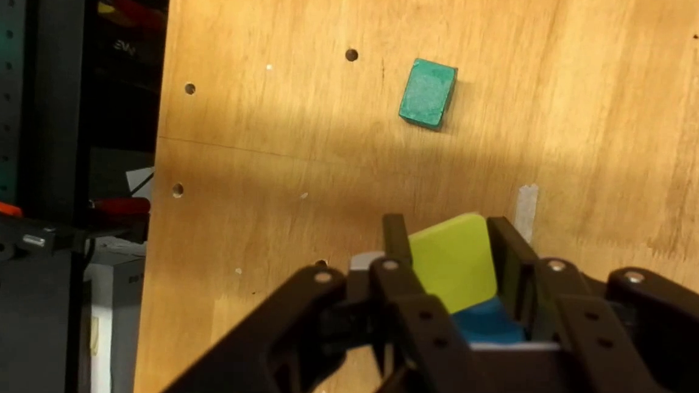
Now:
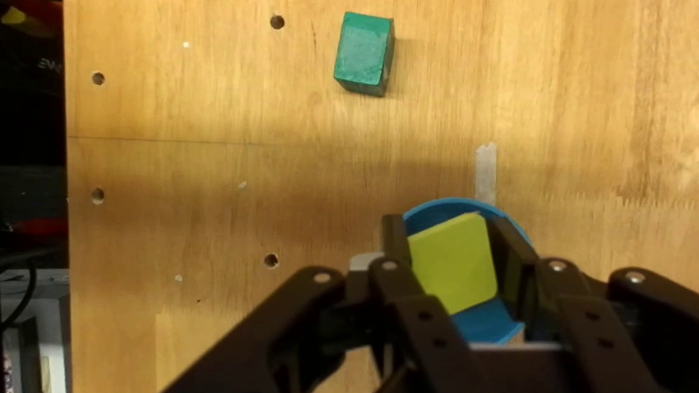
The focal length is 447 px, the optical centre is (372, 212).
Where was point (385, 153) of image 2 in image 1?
[435, 183]
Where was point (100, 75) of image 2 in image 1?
[192, 86]
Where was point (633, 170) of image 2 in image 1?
[666, 224]
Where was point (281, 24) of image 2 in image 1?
[354, 57]
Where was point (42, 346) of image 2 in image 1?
[94, 307]
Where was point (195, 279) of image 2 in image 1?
[253, 274]
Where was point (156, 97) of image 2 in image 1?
[237, 110]
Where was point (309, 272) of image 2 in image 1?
on the gripper
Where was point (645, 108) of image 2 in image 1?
[684, 168]
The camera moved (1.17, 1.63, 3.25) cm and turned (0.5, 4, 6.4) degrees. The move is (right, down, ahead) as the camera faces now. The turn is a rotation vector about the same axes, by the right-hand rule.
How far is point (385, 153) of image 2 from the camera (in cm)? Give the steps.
In image 1: (435, 183)
Lens distortion: small
Without the rotation = (435, 183) rotated by (-0.5, -4, -6.4) degrees = (400, 182)
Parallax in y = 182 - 153 = 29 px
Pixels from centre = 182 - 212 = -30 px
Depth = (focal length * move down - pixels from centre * move ahead) / parallax = (447 * 1.63 - (-30) * 3.25) / 29 = (728.61 - (-97.5)) / 29 = 826.11 / 29 = 28.5 cm
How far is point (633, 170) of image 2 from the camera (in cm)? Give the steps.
In image 1: (666, 224)
Lens distortion: small
Without the rotation = (666, 224) rotated by (-0.5, -4, -6.4) degrees = (623, 198)
Parallax in y = 198 - 170 = 28 px
Pixels from centre = 198 - 212 = -14 px
Depth = (focal length * move down - pixels from centre * move ahead) / parallax = (447 * 1.63 - (-14) * 3.25) / 28 = (728.61 - (-45.5)) / 28 = 774.11 / 28 = 27.6 cm
